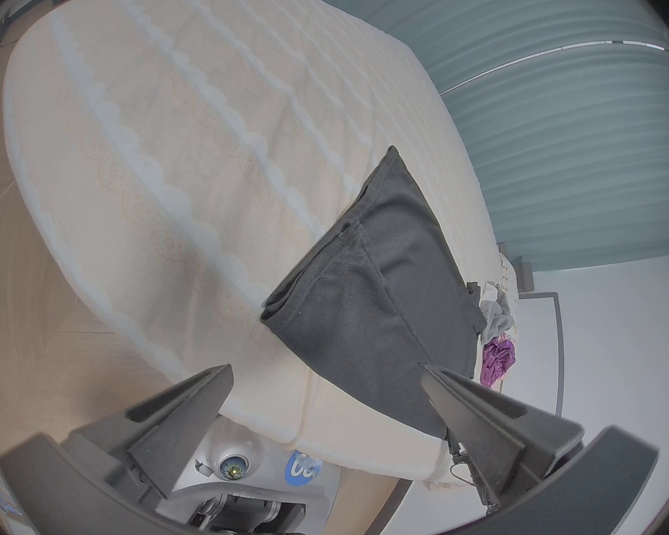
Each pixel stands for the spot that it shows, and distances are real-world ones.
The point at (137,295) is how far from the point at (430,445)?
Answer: Approximately 52.1 cm
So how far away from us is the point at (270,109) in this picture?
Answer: Approximately 15.3 cm
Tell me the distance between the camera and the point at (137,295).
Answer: Approximately 8.6 cm
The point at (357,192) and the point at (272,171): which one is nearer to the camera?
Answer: The point at (272,171)
